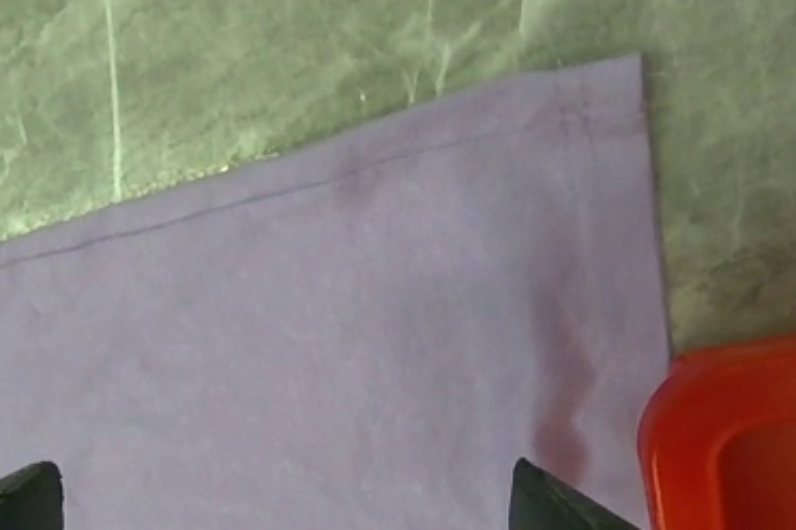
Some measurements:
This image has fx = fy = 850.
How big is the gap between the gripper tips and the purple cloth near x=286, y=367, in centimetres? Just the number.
11.7
